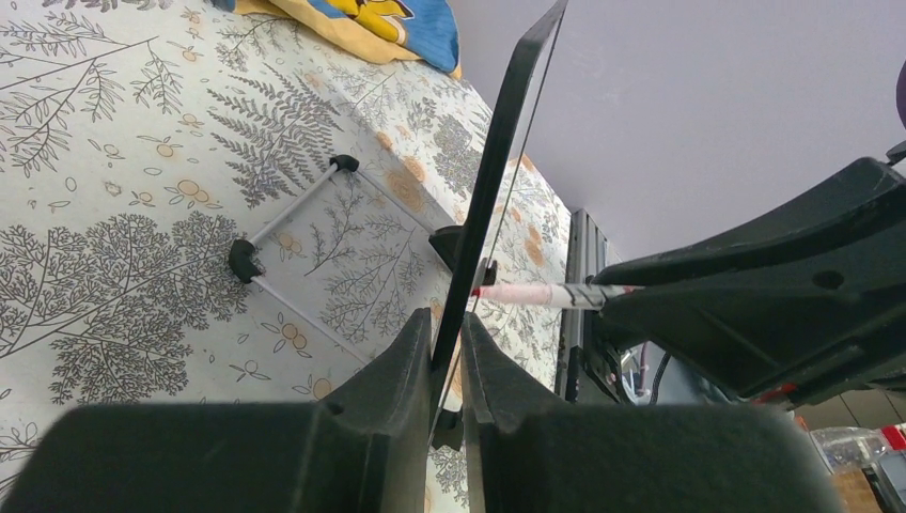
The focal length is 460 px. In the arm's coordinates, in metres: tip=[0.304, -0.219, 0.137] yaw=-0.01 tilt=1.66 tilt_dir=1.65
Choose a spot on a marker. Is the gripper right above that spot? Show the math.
Marker: pixel (571, 296)
Spot straight below the gripper: (257, 444)
Gap right in the picture ≈ 0.050 m
Gap up in the picture ≈ 0.029 m
Picture right, in the arm's axes = (cos(yaw), sin(yaw)) = (cos(-0.01), sin(-0.01)) = (1.000, -0.010)
Picture up, in the arm's axes = (-sin(yaw), cos(yaw)) = (0.010, 1.000)
Move = gap right * picture right + gap up * picture up = 0.050 * (1.000, -0.010) + 0.029 * (0.010, 1.000) = (0.050, 0.029) m
New position = tip + move = (0.304, -0.219) + (0.050, 0.029) = (0.354, -0.190) m
Length of the move = sqrt(0.050^2 + 0.029^2) = 0.058 m
Lined up (within 0.02 m)? 0.058 >= 0.02, so no
